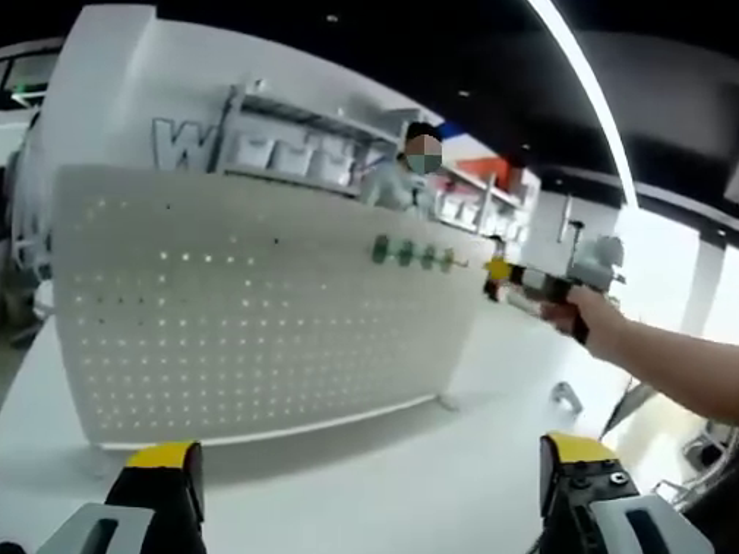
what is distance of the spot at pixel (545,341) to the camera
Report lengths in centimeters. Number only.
134.3
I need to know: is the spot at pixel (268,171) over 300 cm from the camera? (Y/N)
N.
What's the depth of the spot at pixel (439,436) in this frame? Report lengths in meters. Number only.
0.529
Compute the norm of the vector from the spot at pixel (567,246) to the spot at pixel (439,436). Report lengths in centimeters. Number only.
513.7
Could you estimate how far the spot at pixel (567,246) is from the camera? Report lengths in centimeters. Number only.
446.7
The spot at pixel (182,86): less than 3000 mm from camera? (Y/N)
Y.
